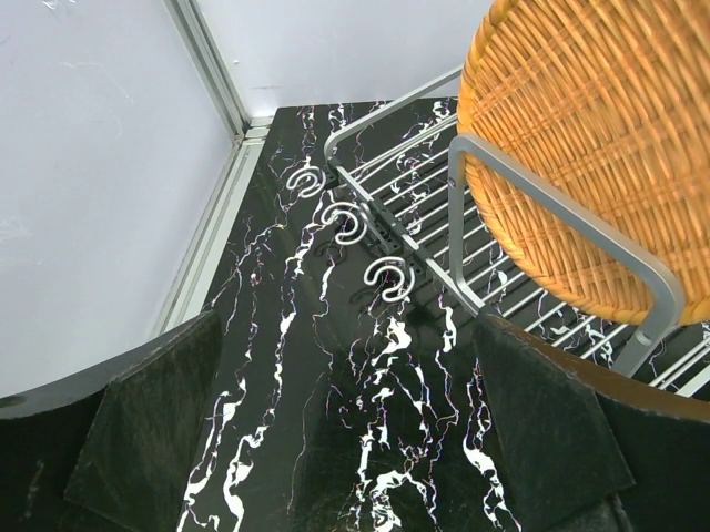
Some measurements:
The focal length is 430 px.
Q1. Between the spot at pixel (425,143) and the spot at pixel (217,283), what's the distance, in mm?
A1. Estimated: 344 millimeters.

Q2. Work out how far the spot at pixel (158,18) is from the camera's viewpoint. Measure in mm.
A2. Roughly 549 millimeters.

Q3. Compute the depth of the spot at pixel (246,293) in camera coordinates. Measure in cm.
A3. I'd say 51.7 centimeters.

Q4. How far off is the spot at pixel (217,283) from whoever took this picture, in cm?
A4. Looks like 53.2 centimeters.

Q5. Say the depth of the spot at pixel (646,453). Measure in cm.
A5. Somewhere near 6.4 centimeters.

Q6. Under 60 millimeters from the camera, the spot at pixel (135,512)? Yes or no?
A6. no

